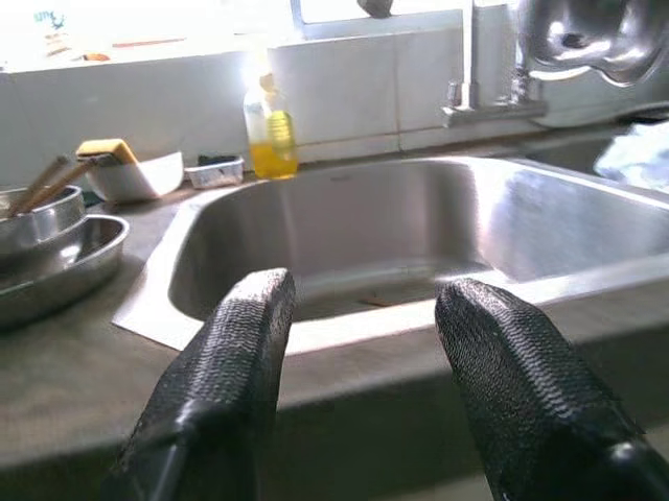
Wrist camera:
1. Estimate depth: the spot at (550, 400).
about 0.059 m
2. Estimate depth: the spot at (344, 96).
about 0.681 m
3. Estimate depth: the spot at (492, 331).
about 0.076 m
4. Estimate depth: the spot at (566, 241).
about 0.498 m
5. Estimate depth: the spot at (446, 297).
about 0.103 m
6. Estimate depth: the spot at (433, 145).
about 0.736 m
